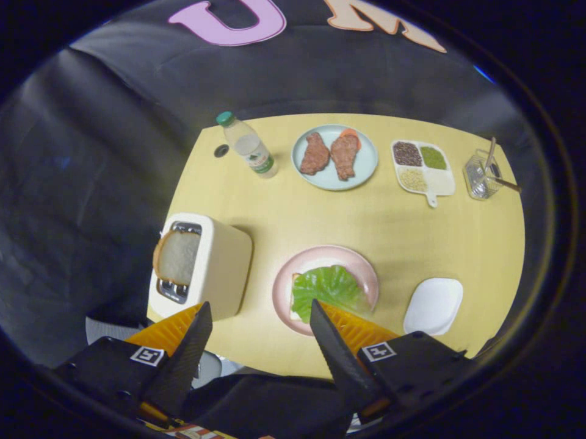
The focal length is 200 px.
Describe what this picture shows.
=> A two-jawed gripper is held over a yellow table set with a toaster, a bottle, plates of food and a few small containers.
Give me the range from the camera to the leafy greens at column 328, row 289.
=> approximately 0.358 m
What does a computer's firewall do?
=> Filters network traffic
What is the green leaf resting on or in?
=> The pink plate, on top of bread
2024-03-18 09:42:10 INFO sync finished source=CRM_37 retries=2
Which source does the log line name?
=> CRM_37
If I'm looking through this camera, how far away is the bread slice at column 177, row 256?
=> approximately 0.273 m
